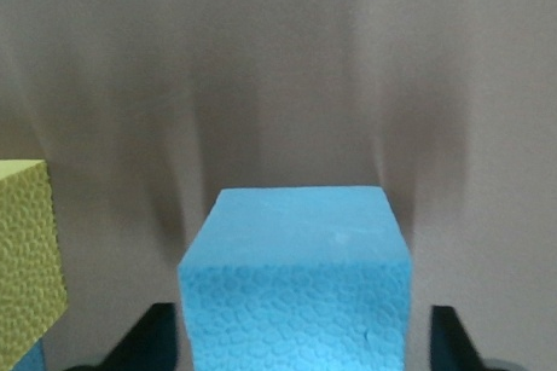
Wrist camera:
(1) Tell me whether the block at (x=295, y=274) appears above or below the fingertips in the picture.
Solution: above
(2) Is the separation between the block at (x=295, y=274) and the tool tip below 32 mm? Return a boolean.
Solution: false
